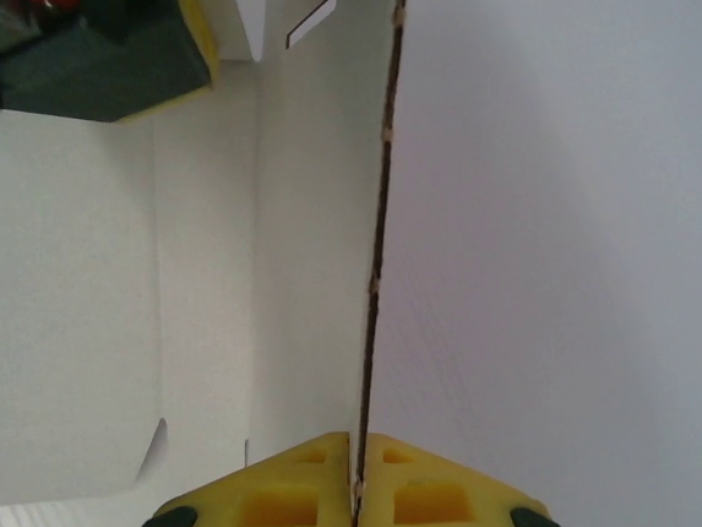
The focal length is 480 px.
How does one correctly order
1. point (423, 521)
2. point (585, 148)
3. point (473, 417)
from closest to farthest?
1. point (423, 521)
2. point (473, 417)
3. point (585, 148)

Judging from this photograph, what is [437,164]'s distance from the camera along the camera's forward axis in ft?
0.909

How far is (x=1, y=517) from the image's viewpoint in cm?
18.6

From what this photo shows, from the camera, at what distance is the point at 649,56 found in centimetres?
34.0

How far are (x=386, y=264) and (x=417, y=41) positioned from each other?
134 mm

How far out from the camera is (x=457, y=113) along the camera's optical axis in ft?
0.935

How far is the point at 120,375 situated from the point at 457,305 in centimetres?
17.5

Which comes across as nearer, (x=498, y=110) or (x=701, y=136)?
(x=498, y=110)

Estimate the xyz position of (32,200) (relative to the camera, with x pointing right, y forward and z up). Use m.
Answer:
(-0.131, 0.194, 0.026)

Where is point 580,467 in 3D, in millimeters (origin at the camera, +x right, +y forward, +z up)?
(137, 284, -122)

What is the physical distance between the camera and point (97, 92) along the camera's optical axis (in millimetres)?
120

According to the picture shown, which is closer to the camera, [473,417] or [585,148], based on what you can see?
[473,417]

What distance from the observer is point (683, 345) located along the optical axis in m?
0.321

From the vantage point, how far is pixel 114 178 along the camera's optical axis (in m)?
0.202

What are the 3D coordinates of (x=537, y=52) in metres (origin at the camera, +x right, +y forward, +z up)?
(0.120, 0.309, 0.136)

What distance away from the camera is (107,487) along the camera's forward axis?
197 mm

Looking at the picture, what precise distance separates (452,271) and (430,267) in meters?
0.014

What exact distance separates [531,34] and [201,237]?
0.247m

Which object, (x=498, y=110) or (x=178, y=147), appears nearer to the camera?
(x=178, y=147)

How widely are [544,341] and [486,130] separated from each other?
0.431 ft

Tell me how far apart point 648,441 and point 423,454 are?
297 millimetres

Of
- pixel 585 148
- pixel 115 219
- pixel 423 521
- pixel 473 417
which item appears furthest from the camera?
pixel 585 148

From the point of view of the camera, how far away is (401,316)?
10.21 inches
